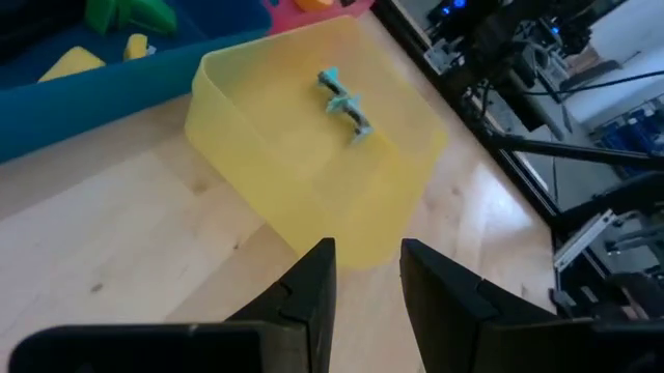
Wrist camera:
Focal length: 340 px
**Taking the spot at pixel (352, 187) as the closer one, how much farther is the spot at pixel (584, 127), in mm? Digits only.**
4256

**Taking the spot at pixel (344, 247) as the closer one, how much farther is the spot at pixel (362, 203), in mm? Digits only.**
118

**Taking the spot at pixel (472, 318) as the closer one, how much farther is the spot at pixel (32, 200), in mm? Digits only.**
117

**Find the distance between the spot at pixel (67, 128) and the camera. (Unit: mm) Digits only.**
192

